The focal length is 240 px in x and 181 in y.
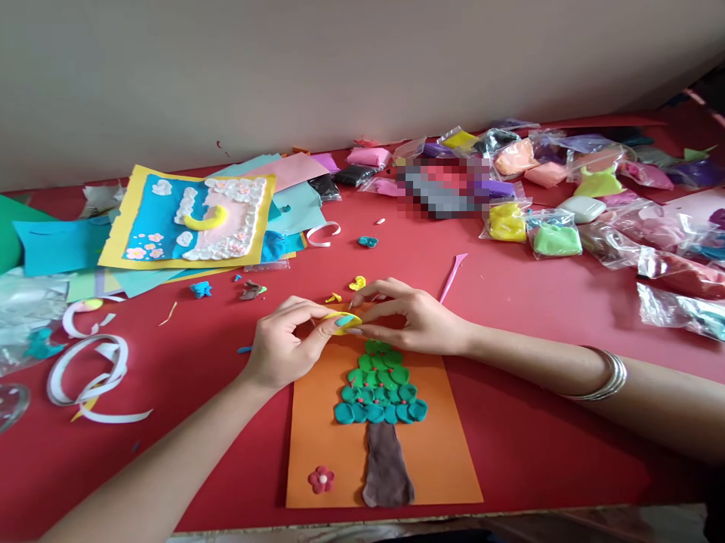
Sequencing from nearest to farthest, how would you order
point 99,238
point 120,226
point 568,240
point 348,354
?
point 348,354 < point 568,240 < point 120,226 < point 99,238

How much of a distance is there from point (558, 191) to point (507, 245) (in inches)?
6.09

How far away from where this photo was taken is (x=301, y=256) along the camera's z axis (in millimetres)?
327

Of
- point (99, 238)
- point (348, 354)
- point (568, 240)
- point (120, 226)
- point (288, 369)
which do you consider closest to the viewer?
point (288, 369)

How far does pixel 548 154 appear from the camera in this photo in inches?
15.46

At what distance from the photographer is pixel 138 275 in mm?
334

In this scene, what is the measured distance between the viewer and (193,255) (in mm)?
331

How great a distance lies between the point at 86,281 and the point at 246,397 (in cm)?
34.3

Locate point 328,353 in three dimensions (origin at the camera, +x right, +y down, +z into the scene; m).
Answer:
(-0.036, 0.114, 0.249)

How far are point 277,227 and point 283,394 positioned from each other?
0.281 meters

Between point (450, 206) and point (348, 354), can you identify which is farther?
point (450, 206)

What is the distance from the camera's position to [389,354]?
0.241 meters

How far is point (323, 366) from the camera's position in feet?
0.794

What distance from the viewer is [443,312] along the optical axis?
0.214 meters

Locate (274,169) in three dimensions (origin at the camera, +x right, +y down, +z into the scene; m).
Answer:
(-0.154, -0.238, 0.417)

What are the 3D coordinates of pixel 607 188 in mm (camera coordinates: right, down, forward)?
(311, -140, 315)

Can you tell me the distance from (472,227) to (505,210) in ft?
0.152

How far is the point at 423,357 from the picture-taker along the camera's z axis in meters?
0.240

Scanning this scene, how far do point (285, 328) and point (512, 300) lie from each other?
24.3 centimetres

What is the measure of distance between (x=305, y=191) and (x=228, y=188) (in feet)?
0.394

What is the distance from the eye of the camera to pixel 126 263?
0.327m

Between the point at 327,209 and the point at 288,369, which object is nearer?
the point at 288,369
